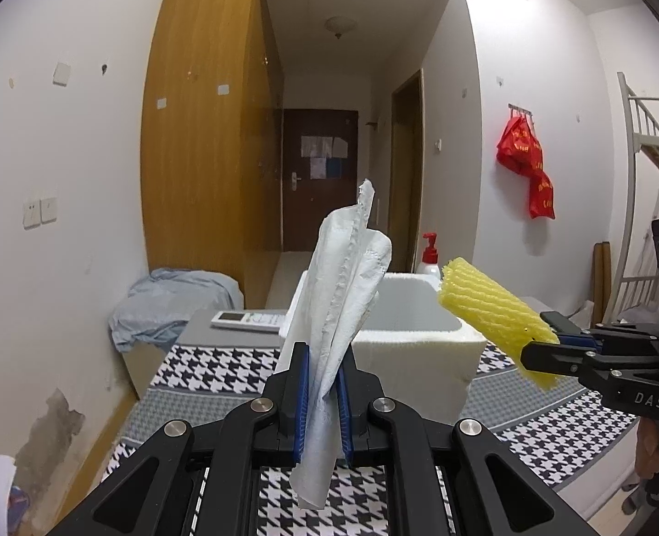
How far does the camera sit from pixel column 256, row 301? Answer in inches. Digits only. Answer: 75.1
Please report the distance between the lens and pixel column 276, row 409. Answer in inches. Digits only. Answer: 3.0
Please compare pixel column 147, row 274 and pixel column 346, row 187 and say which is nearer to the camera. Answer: pixel column 147, row 274
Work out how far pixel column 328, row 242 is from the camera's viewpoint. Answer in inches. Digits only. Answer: 4.9
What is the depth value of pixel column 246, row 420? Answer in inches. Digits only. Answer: 2.7
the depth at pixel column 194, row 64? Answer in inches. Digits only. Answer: 43.0
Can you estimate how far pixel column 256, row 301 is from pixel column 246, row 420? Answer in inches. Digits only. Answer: 75.1
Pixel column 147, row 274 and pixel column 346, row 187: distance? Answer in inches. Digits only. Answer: 119.0
